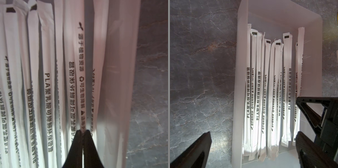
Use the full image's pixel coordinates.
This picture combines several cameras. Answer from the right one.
For the straws at [264, 87], what's the left/right correction for the gripper? Roughly is fine.
=> right 1 inch
If I'm looking through this camera, how far away is the straws at [264, 87]? Roughly is fine.
=> 8 inches
